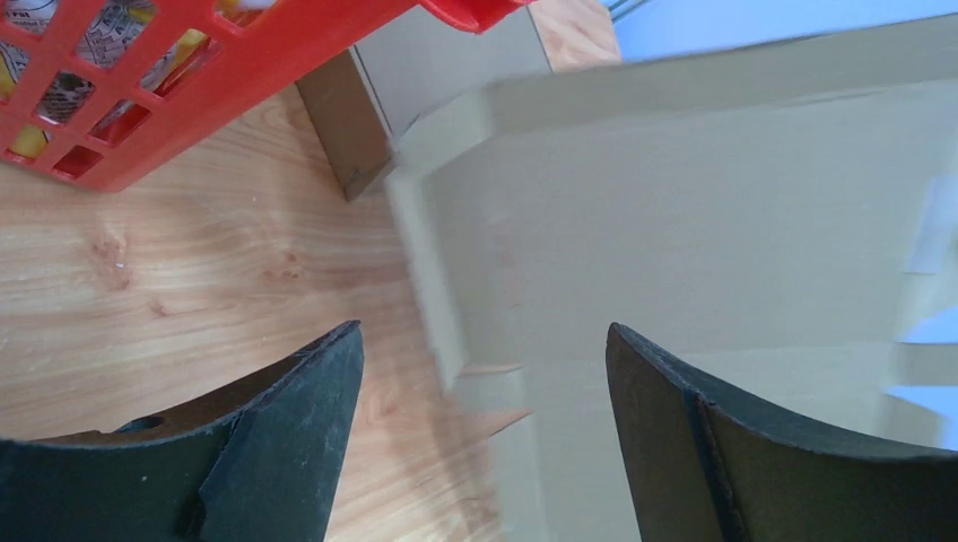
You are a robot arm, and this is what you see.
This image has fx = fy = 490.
(1) How far ahead of your fingertips is the box seen at (689, 197), counting only the way the gripper faces, in cm? Number only.
Solution: 9.3
(2) Does the end effector need a leftward or rightward shift to align with the box seen at (689, 197)?
Solution: right
